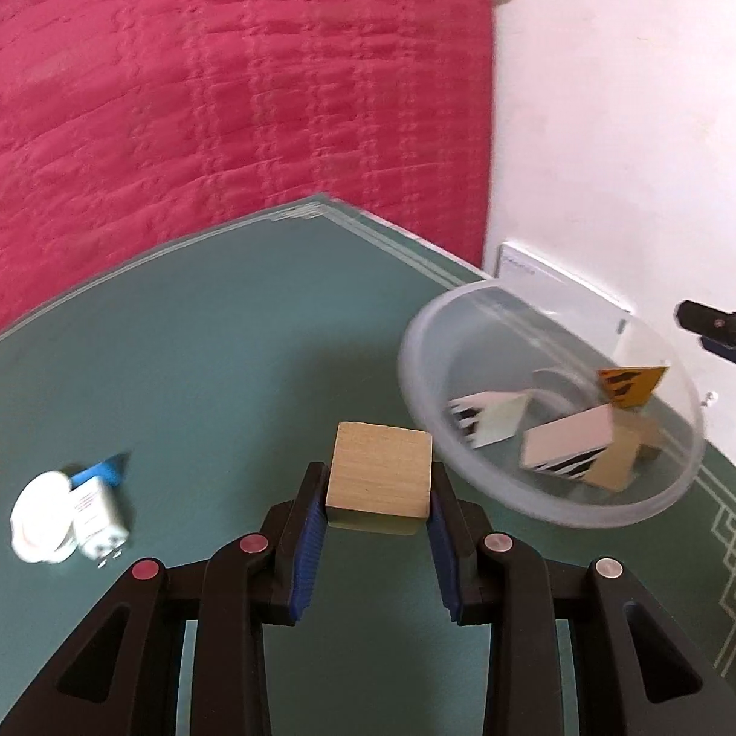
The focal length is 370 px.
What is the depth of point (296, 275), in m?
0.39
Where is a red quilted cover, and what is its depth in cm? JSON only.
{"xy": [136, 118], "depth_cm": 36.7}
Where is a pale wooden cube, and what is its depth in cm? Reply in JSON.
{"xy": [378, 489], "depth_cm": 10.3}
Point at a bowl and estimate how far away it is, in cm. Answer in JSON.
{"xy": [475, 339], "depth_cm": 29.4}
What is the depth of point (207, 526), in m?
0.19
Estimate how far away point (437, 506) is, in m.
0.09
